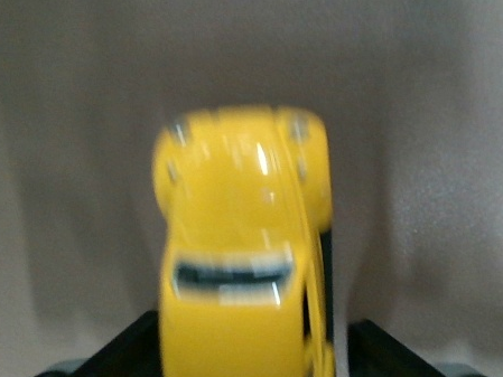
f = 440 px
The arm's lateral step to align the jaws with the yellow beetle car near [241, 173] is 0.2 cm to the left.
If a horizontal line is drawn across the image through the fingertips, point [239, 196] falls above it.
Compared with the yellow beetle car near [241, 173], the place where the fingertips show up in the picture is lower.
